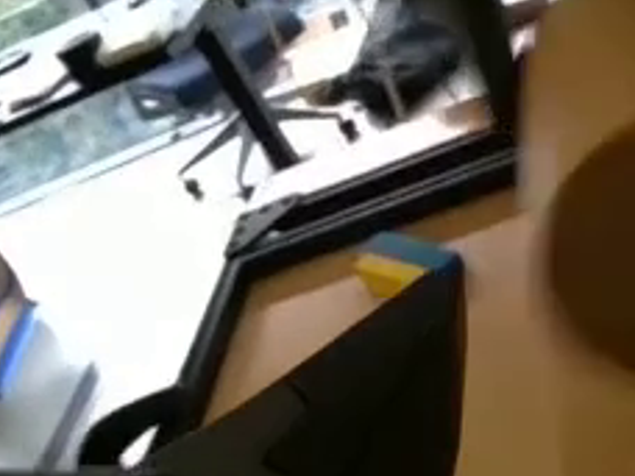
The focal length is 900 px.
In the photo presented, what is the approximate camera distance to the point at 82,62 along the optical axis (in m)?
2.063

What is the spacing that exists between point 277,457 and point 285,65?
322.8 cm

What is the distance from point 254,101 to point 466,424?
6.628 ft

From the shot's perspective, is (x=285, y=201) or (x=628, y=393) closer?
(x=628, y=393)

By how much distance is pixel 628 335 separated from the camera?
0.077m

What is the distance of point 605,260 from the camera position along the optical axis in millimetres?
75

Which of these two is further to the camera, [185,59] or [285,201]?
[185,59]

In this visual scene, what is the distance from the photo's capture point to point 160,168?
3.508 m

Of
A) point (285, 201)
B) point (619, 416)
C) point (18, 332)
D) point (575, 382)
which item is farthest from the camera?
point (18, 332)

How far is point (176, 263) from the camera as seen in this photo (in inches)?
120.86

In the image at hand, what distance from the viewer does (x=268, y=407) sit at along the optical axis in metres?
0.074

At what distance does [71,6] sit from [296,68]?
2.858ft

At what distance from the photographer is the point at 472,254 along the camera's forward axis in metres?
0.620

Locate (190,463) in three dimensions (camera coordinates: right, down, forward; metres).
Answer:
(-0.008, 0.015, 0.066)

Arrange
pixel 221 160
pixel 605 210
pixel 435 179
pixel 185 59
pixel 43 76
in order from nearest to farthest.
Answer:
pixel 605 210, pixel 435 179, pixel 43 76, pixel 185 59, pixel 221 160

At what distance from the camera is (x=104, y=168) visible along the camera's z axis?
357.2cm

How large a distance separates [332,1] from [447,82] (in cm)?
58.0

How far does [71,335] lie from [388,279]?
2540 millimetres

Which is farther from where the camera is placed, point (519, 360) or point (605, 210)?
point (519, 360)

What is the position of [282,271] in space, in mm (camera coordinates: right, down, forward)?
(-23, 25, 737)

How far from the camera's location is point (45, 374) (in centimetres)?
287.9

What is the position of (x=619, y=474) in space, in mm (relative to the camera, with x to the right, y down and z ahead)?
(142, 112, 414)

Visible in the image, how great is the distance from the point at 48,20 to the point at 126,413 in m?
3.223
